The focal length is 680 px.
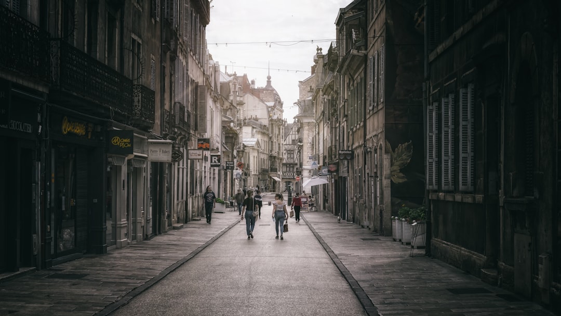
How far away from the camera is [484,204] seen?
1349 cm

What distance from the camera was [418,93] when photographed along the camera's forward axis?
24469mm

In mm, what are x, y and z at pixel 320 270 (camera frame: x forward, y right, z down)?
(15016, 883, 2455)

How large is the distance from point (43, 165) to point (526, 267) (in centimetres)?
940

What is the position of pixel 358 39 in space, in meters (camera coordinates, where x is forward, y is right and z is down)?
(32.75, 3.71, -5.68)

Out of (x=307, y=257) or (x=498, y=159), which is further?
(x=307, y=257)

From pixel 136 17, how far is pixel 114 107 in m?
4.98

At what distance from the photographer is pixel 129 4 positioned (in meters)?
20.8

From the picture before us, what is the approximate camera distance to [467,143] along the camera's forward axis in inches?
568

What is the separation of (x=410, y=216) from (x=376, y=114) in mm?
6552

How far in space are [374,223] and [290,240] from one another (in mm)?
4791

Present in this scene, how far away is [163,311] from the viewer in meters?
9.70

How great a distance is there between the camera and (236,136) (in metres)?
72.3

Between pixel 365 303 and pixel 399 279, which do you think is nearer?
pixel 365 303

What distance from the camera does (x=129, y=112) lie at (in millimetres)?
19328

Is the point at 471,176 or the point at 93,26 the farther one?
the point at 93,26

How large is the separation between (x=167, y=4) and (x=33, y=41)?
1581cm

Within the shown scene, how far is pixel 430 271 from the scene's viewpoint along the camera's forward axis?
14656mm

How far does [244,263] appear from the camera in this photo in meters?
16.0

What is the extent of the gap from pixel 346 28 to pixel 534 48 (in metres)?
29.4

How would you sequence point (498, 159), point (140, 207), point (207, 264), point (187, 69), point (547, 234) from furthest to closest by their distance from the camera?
point (187, 69) > point (140, 207) > point (207, 264) > point (498, 159) > point (547, 234)

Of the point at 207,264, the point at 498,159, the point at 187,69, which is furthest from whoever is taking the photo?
the point at 187,69

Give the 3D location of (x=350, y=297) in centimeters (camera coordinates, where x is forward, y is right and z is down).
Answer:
(1125, 116, 228)
